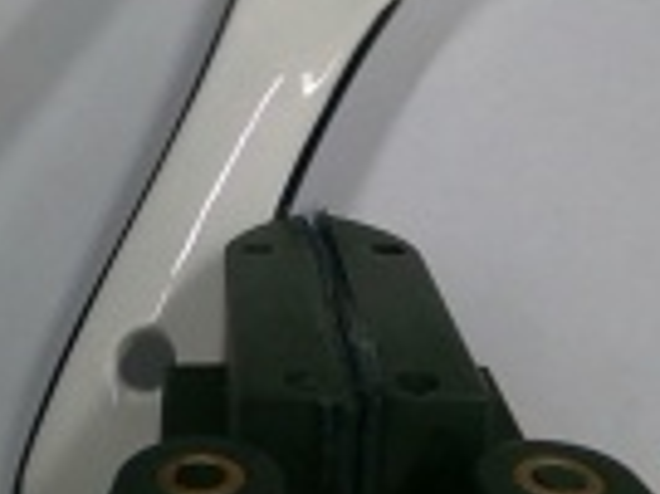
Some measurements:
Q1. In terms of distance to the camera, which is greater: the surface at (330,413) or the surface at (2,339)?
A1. The surface at (2,339)

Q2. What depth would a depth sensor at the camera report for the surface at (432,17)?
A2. 136 millimeters

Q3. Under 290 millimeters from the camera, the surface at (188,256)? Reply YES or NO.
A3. YES

